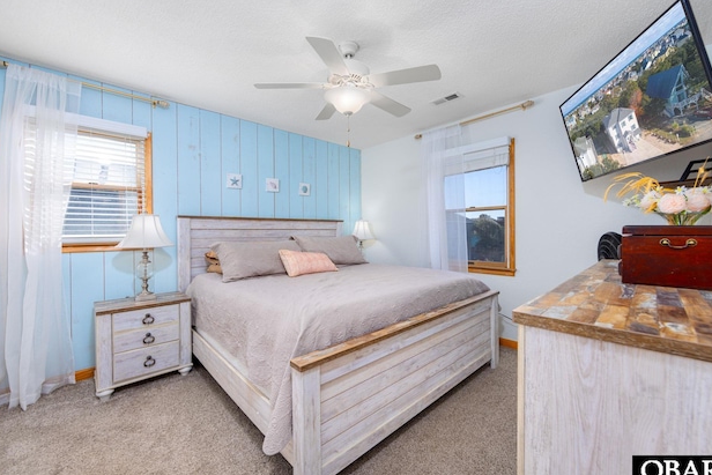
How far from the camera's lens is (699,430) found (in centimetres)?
54

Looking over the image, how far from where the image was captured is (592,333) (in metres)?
0.63

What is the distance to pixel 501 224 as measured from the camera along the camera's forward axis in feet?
10.4

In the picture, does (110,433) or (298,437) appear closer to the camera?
(298,437)

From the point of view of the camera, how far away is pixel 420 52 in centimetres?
203

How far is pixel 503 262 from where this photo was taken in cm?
315

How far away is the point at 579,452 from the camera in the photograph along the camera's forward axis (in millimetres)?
657

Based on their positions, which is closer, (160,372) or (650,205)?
(650,205)

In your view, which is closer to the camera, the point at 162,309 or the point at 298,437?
the point at 298,437

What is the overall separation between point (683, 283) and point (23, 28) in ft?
11.5

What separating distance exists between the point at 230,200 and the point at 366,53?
204cm

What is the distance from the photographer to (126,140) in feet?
8.37

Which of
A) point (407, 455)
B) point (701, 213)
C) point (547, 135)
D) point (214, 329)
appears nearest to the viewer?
point (701, 213)

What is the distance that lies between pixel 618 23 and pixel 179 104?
11.4 ft

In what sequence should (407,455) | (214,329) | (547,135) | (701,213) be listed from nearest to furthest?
(701,213) → (407,455) → (214,329) → (547,135)

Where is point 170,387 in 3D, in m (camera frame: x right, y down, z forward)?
(-1.42, 1.15, 2.21)

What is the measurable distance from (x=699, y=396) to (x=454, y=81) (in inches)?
98.7

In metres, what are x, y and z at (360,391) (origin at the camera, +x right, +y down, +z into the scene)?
(0.02, 0.79, 1.49)

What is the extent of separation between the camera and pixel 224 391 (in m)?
2.09

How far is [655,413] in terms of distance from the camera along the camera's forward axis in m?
0.58

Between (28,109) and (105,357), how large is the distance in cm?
185

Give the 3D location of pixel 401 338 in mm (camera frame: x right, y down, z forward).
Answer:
(268, 589, 1697)

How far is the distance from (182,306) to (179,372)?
1.82 ft
